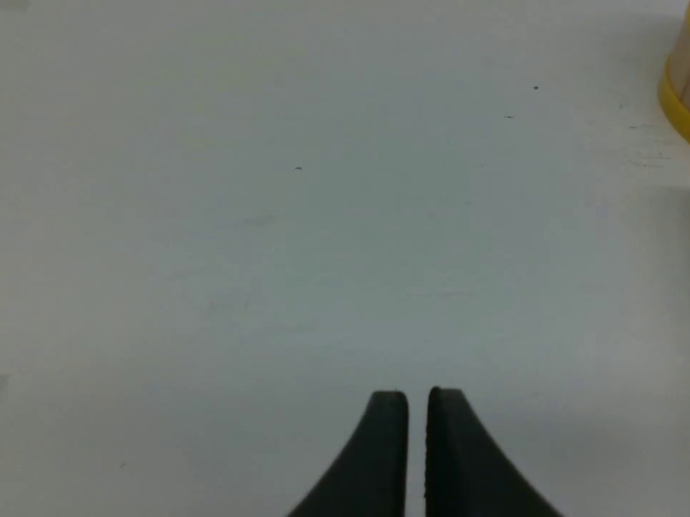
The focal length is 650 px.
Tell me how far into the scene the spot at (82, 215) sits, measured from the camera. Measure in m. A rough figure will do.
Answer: 0.32 m
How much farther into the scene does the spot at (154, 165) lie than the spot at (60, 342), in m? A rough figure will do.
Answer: 0.09 m
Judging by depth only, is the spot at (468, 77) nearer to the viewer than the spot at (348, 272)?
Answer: No
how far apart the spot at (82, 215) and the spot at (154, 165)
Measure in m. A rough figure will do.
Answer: 0.05 m
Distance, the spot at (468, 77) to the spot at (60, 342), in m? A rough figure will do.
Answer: 0.30 m
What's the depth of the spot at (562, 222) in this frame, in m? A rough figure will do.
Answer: 0.33 m
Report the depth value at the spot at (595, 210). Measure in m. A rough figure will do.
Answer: 0.33 m
